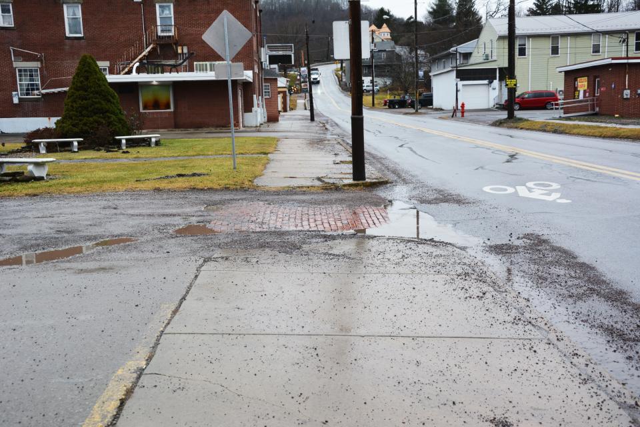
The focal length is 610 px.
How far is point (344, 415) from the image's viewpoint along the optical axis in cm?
354

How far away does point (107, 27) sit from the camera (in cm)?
3697

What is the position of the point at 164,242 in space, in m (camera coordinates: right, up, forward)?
(-1.96, -0.36, 7.71)

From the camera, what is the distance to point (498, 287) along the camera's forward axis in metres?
5.96

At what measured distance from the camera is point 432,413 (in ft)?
11.7

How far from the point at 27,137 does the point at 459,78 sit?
1871 inches

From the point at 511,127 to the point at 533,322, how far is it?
28.5 meters

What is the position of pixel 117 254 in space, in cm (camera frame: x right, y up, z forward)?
(-236, -48, 714)

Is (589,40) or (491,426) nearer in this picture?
(491,426)

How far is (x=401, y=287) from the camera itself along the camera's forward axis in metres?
5.90

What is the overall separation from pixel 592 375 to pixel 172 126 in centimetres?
3451

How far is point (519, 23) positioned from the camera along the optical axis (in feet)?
201

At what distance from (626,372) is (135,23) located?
3756 cm

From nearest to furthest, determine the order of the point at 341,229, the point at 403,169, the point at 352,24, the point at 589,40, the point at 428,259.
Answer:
the point at 428,259
the point at 341,229
the point at 352,24
the point at 403,169
the point at 589,40

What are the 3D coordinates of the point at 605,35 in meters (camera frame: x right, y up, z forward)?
(28.33, 17.66, 61.03)

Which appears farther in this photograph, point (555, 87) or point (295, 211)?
point (555, 87)

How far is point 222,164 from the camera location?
1579cm

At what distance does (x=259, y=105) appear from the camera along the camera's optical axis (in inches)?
1683

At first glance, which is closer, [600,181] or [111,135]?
[600,181]

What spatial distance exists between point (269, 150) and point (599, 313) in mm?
16355

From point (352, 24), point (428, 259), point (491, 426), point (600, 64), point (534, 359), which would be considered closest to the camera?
point (491, 426)

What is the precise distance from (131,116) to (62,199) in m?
15.6

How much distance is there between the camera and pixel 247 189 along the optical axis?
1197cm
